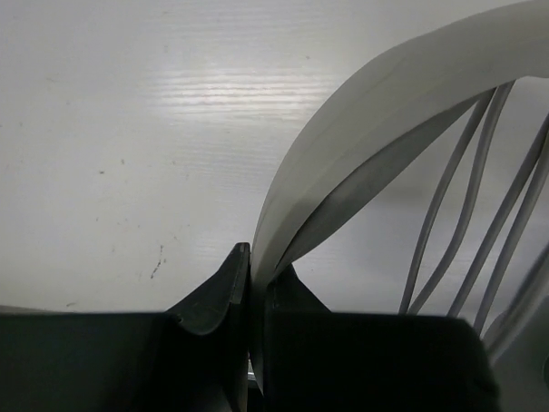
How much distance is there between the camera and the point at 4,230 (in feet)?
1.235

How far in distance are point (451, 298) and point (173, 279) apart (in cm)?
26.6

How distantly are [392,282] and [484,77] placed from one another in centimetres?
27.6

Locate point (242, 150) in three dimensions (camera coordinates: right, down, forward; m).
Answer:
(-0.028, -0.049, 0.314)

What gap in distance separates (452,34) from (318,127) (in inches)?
1.48

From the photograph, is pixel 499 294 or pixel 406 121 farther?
pixel 499 294

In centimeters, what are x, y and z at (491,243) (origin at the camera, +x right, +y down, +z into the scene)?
(18.4, 3.2, 29.8)

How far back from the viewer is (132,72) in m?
0.311

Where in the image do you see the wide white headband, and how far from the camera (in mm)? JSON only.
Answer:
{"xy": [395, 93], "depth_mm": 81}

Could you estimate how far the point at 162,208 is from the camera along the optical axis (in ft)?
1.118

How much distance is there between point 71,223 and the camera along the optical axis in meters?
0.361

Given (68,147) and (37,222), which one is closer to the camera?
(68,147)

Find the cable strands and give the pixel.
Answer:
(466,210)

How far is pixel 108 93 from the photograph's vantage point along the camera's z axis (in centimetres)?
31.9

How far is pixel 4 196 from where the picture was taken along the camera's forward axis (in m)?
0.366

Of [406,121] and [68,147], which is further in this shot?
[68,147]

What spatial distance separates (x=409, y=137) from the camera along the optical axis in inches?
3.52

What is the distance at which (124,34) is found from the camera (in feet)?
0.996

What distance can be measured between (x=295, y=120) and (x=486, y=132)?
151mm
